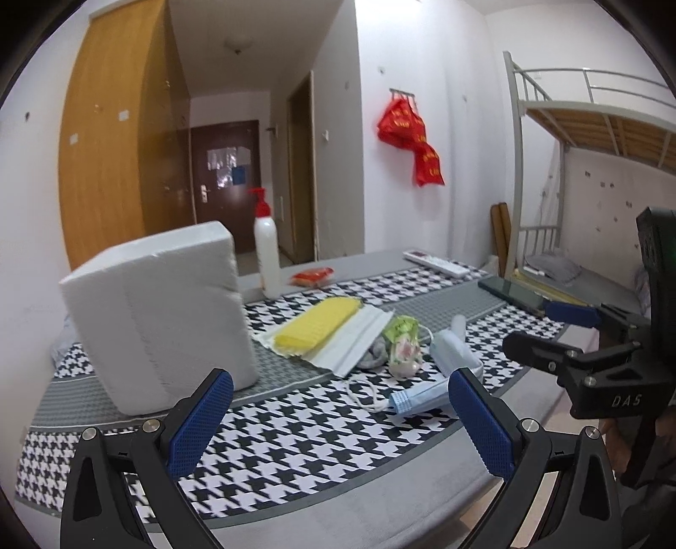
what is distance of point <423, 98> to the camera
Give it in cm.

Point <423, 98> is at a depth of 135.0 centimeters.

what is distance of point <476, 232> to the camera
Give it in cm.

Point <476, 232> is at a depth of 201.2 centimeters.

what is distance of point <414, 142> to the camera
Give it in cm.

Point <414, 142> is at a depth of 134.2 centimeters.

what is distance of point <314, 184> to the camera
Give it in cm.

Point <314, 184> is at a depth of 214.0 centimeters.

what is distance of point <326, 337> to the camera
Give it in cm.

Point <326, 337> is at a depth of 31.0 centimeters.

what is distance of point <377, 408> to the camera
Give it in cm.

Point <377, 408> is at a depth of 23.1 centimeters.

